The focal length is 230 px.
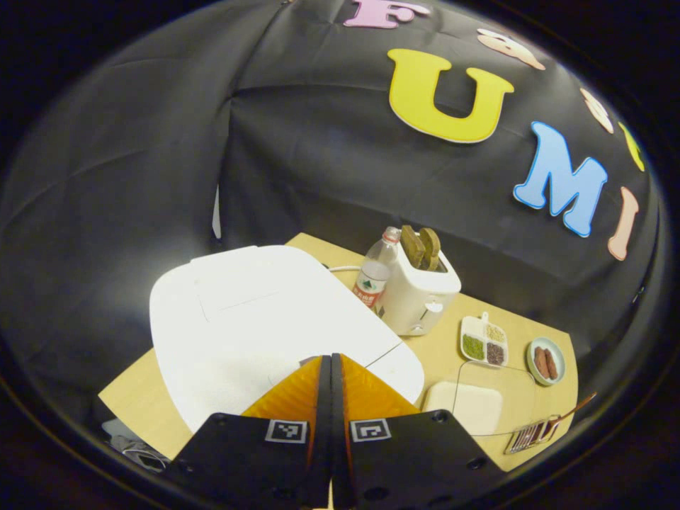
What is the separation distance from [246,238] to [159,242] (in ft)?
1.206

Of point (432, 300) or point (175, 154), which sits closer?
point (432, 300)

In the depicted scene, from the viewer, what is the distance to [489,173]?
0.484 m

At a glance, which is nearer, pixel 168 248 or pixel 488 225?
pixel 488 225

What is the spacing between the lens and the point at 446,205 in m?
0.579

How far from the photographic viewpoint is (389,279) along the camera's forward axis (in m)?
0.499

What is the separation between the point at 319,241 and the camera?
796 millimetres

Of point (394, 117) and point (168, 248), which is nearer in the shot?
point (394, 117)

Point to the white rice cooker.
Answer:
[259,319]

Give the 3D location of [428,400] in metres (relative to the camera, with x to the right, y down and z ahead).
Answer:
(0.177, 0.320, 0.330)

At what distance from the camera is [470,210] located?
55.8 cm

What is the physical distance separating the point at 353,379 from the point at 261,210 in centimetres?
77.8

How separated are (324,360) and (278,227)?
28.67 inches

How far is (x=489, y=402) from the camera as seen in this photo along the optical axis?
0.317m

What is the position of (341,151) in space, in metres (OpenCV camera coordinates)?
(0.006, -0.339, 0.589)

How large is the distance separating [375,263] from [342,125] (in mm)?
446

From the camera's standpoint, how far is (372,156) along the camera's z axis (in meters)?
0.573

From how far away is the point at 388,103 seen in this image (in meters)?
0.473
